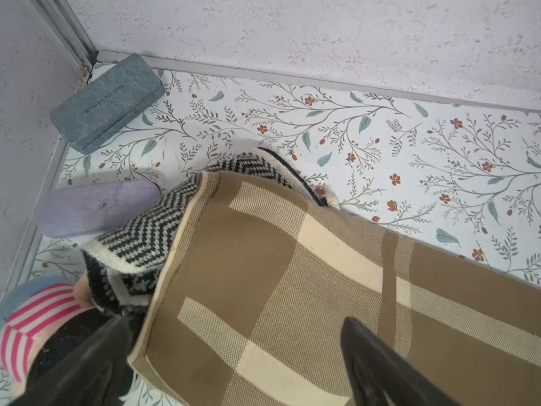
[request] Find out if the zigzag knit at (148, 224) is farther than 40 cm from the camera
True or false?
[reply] false
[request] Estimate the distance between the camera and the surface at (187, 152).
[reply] 33.3 cm
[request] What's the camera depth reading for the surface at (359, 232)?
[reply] 31.8 cm
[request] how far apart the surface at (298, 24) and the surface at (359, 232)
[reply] 28.0 cm
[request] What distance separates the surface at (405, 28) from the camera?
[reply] 32.6 cm
